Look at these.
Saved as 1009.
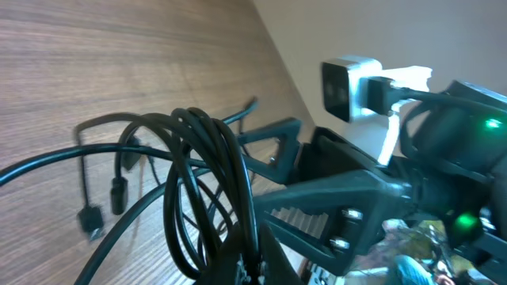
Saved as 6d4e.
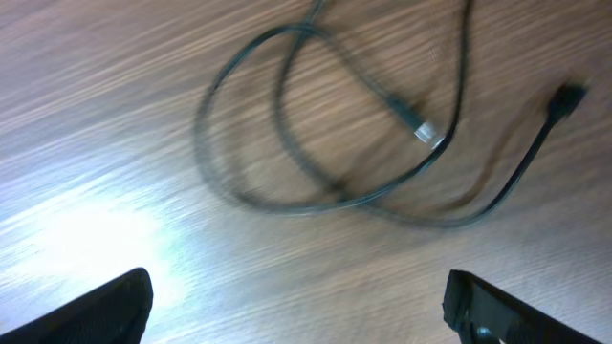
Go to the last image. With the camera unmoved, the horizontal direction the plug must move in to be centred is left.
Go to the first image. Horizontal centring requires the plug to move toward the right.
